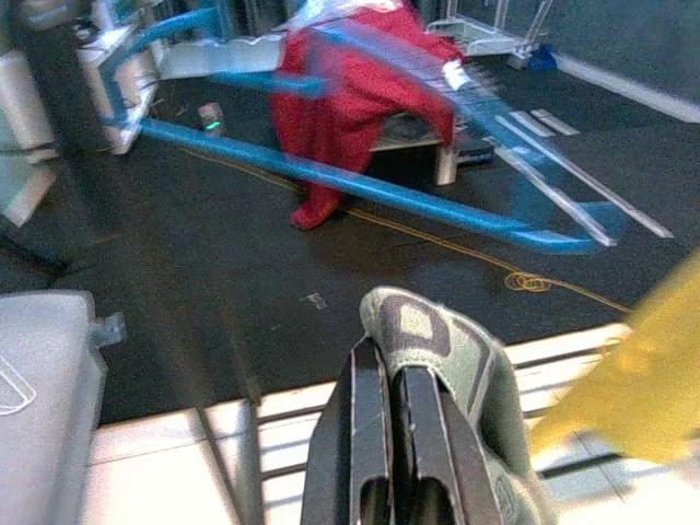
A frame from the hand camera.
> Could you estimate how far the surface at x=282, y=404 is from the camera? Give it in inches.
39
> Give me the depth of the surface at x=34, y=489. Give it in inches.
22
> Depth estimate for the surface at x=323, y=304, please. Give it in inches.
48
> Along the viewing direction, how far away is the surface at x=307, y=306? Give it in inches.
48
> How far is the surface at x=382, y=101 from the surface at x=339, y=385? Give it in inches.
51
